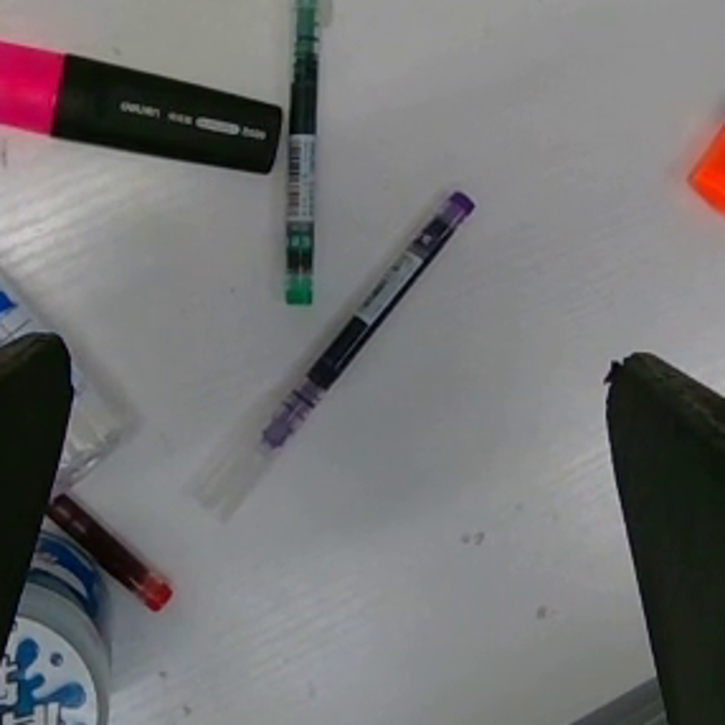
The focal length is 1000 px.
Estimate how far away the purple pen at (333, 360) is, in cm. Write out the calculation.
True size ~ 14.0 cm
Endpoints: (209, 505), (471, 201)
Apparent size = sqrt((471 - 209)**2 + (505 - 201)**2) = 401 px
Depth = focal length * true size / apparent size = 1000 * 14.0 / 401 = 34.9 cm
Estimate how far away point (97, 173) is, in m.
0.331
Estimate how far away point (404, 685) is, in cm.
35.8
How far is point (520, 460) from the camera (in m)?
0.369
